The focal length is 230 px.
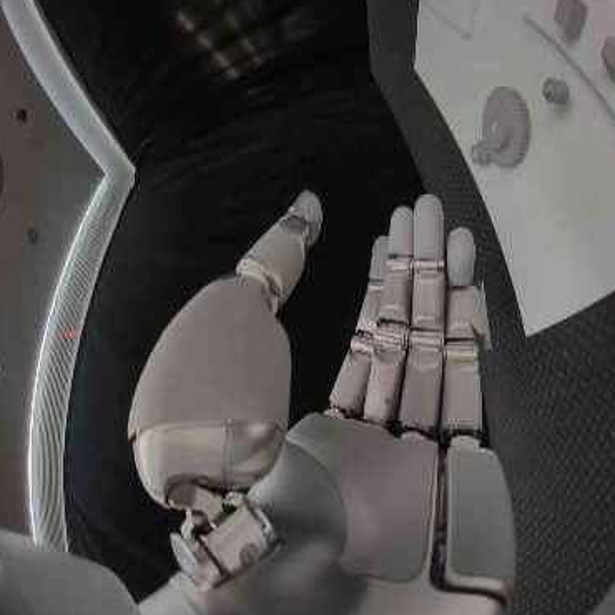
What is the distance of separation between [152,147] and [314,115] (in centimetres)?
118.4

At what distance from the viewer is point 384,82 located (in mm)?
467

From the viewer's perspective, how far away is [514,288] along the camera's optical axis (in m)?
0.180

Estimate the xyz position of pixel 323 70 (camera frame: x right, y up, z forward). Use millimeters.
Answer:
(75, 1025, 956)

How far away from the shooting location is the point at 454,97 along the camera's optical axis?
20.6cm

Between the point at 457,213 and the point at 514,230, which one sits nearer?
the point at 514,230

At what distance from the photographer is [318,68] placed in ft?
3.109

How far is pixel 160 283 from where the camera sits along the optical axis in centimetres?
95.8

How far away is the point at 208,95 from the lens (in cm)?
102.1

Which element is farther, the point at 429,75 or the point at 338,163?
the point at 338,163

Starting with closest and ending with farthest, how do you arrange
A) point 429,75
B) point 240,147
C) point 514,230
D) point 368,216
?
1. point 514,230
2. point 429,75
3. point 368,216
4. point 240,147

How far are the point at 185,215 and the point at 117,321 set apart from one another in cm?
61.0

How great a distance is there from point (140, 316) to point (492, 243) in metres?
1.283

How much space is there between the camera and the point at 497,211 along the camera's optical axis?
0.615 ft

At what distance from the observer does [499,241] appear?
7.76 inches

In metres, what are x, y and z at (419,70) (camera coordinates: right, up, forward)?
(0.191, 0.323, 0.272)

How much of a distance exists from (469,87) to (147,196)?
1636 millimetres

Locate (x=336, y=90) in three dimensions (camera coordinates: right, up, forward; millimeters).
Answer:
(153, 957, 1014)

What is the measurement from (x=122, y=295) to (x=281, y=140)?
1.101m

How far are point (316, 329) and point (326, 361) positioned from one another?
10.8 centimetres

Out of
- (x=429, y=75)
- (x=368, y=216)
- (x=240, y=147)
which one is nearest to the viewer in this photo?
(x=429, y=75)

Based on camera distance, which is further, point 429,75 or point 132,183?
point 132,183

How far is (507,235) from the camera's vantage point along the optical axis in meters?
0.178
